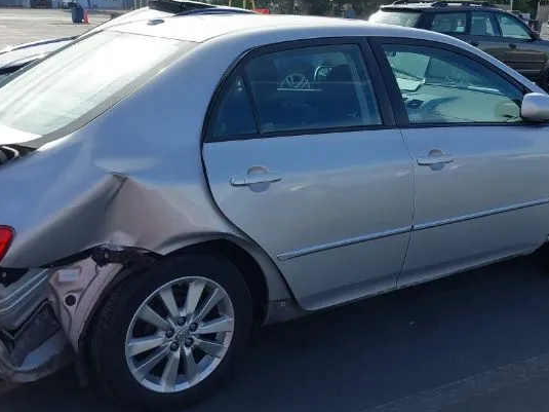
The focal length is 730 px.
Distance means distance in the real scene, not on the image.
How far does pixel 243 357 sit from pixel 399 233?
3.25 feet

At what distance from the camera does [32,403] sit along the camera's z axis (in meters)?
3.33

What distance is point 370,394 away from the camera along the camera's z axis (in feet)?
11.4

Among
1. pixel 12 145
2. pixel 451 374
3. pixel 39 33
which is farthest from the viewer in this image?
pixel 39 33

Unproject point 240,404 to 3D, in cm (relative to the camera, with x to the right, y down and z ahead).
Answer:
(-16, 90, 336)

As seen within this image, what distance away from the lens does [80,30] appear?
32.5m

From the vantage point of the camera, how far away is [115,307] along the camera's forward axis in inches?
116

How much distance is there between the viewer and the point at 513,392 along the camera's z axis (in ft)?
11.4

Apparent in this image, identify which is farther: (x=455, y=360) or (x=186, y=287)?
(x=455, y=360)

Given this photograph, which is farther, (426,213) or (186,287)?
(426,213)

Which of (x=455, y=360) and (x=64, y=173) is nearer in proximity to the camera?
(x=64, y=173)

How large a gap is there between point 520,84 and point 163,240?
8.23 feet

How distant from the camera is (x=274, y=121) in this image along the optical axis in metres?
3.34

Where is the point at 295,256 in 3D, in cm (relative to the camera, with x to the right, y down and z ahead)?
(9, 23, 336)

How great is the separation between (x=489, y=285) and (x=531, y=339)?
764 millimetres

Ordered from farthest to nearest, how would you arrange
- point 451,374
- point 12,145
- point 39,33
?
point 39,33
point 451,374
point 12,145

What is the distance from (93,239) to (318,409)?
1.28m

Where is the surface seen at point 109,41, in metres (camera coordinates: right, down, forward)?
(-0.87, -0.86, 3.79)

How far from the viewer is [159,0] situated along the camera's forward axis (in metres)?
4.24

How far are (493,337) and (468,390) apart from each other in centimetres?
63

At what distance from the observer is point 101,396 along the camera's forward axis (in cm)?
338

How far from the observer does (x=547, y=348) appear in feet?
12.9

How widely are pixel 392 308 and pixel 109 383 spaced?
6.35ft
